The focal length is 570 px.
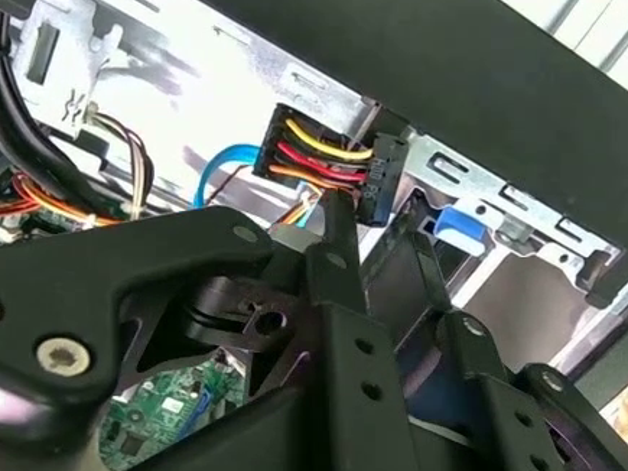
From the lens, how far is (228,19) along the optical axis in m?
0.142

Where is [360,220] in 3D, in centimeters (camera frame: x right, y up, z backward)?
(1.3, 0.4, -16.3)

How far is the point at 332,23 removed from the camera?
0.464 ft

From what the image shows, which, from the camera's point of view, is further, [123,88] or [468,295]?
[123,88]

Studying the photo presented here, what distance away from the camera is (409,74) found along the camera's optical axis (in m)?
0.147

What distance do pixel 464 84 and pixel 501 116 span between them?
0.045ft

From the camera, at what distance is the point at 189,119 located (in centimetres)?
32.8

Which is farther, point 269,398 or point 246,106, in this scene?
point 246,106

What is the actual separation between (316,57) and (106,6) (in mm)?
143

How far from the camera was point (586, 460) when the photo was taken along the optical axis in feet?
0.343

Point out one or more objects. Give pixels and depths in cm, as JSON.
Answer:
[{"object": "black connector", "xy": [358, 172], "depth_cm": 16.2}]

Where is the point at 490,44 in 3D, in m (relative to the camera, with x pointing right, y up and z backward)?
(0.044, 0.047, -0.143)

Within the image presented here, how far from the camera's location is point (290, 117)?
17.5cm

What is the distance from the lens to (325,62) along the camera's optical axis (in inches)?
5.72

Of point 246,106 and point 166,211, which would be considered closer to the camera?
point 246,106

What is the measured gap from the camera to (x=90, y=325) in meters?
0.074

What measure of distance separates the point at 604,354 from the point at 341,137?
0.386 feet

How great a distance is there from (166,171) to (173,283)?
0.261 meters
